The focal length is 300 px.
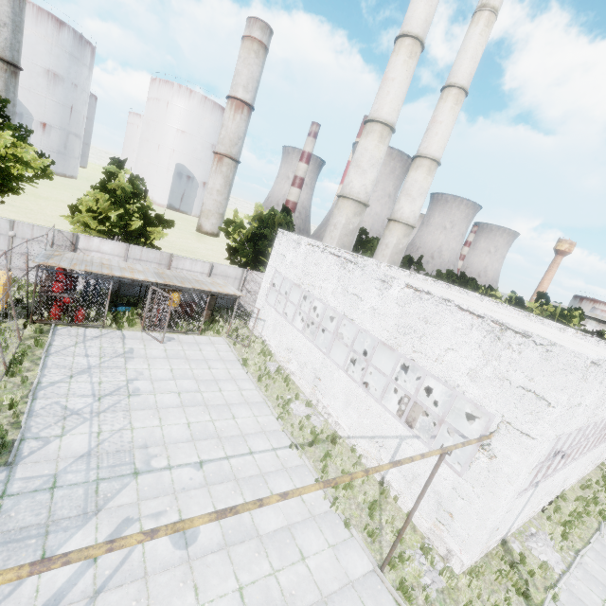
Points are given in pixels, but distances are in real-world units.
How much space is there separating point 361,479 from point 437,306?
24.6 feet

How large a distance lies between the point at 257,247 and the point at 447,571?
2380 centimetres

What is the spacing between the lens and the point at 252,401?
14969 millimetres

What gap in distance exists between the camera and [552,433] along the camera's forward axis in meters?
8.90

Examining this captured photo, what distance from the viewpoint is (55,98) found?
2923 inches

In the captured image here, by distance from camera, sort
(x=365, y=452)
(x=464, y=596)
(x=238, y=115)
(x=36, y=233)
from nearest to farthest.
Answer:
(x=464, y=596) < (x=365, y=452) < (x=36, y=233) < (x=238, y=115)

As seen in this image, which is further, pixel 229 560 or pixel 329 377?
pixel 329 377

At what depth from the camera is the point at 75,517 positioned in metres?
7.78

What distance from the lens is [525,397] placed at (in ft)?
29.4

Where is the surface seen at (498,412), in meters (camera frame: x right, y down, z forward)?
(6.10, 3.41, 9.45)

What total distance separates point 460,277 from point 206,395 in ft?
146

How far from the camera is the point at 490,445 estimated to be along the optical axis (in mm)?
9500

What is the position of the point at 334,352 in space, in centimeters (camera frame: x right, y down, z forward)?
(247, 387, 2358)

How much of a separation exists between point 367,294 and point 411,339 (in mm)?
3141

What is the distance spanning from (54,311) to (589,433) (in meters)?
26.1

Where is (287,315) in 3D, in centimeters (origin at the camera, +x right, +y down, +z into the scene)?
(-131, 107, 2538)

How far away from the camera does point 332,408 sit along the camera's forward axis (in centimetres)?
1531

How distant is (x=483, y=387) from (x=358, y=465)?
6181 mm

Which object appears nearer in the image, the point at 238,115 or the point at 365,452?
the point at 365,452

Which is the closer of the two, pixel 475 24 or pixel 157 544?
pixel 157 544

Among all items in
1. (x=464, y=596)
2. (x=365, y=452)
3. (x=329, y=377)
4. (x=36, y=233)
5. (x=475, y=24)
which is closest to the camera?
(x=464, y=596)

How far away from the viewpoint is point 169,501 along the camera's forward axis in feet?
29.4

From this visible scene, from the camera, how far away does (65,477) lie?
8625 millimetres
